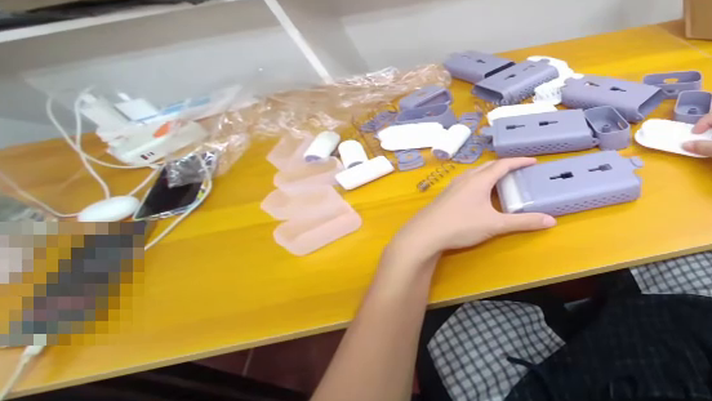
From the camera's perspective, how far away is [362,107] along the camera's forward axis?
66.1 centimetres

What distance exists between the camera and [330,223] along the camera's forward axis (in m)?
0.490

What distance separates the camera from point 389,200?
503 mm

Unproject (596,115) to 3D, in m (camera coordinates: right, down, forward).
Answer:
(0.284, -0.134, 0.442)

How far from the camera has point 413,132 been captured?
0.552 m

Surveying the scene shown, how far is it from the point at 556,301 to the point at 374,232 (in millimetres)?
312

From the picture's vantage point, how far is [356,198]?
1.729ft

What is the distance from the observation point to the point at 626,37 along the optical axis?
1.916 ft

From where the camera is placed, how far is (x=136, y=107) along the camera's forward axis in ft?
2.891

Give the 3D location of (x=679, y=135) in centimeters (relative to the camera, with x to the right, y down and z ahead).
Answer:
(32.9, -8.2, 34.9)

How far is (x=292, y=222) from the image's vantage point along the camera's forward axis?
501mm

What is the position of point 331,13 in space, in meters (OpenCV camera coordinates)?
(-0.064, -0.550, 0.943)

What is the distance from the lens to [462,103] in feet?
1.982
